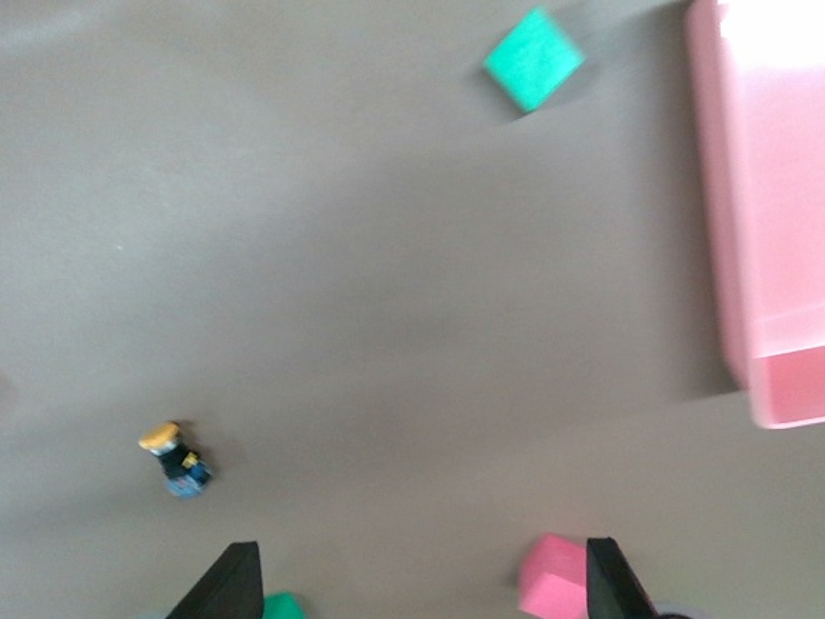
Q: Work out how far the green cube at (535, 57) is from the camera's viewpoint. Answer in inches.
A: 15.2 inches.
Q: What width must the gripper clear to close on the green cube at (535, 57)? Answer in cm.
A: 5.4 centimetres.
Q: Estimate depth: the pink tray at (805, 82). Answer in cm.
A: 41.7 centimetres.
